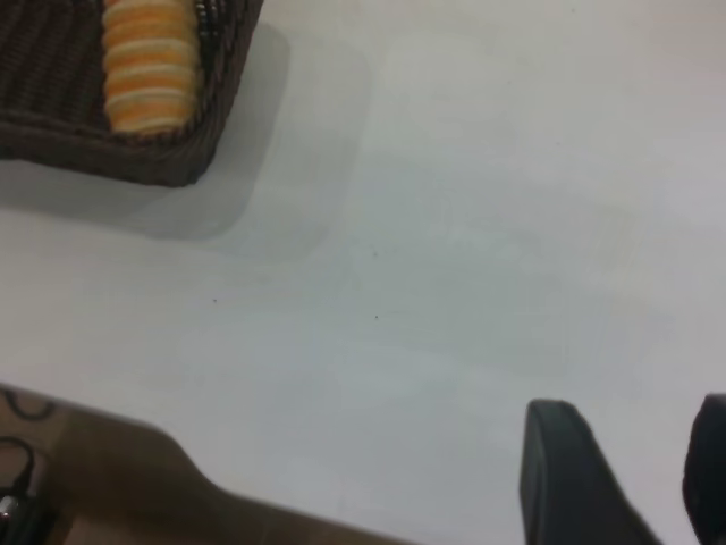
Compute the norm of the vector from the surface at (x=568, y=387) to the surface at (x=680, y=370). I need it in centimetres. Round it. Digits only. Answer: 7
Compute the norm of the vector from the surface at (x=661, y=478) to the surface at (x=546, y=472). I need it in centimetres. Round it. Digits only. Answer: 35
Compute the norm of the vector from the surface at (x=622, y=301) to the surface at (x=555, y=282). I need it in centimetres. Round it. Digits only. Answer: 4
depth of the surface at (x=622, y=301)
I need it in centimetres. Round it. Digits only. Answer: 46
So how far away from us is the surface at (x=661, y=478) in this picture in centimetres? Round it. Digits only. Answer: 41
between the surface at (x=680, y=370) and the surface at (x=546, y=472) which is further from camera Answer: surface at (x=680, y=370)
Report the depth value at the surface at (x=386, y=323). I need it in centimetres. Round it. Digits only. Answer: 45
